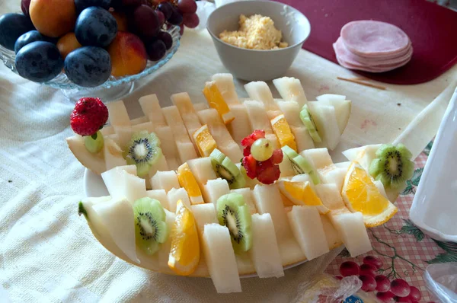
What is the distance between the camera and the fruit platter at (231, 180) in cm? ~58.8 cm
camera distance: the pink deli meat slice at (366, 61) less than the orange slice at (183, 242)? no
Depth of the white melon slice at (221, 259) from the viewer in cm? ~51.5 cm
Depth to the kiwi slice at (235, 220), please. (in cm) ~53.1 cm
Is the camera closer to the point at (152, 41) than to the point at (313, 214)? no
ok so the point at (188, 124) and the point at (349, 59), which one is further away from the camera in this shot the point at (349, 59)
So how far is the fruit platter at (231, 180) from the kiwi slice at (235, 220) in cm? ~6.5 cm
I'd like to know the distance between the pink deli meat slice at (366, 61) and the orange slice at (183, 242). (in cm) ~41.1 cm
